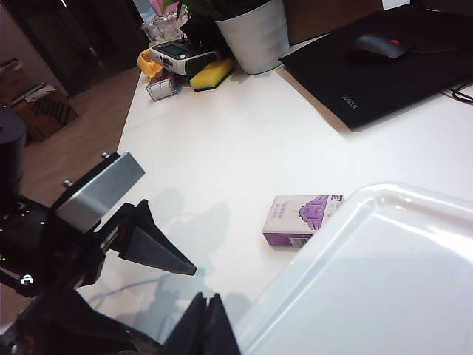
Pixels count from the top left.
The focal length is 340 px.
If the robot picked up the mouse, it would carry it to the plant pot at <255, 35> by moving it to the left in the frame.
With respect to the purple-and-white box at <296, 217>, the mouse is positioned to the right in the frame.
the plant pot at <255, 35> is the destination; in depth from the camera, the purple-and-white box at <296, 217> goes farther
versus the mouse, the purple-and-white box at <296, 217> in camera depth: closer
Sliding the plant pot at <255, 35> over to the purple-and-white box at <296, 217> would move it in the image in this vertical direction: down.
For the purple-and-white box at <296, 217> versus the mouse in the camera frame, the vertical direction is down.
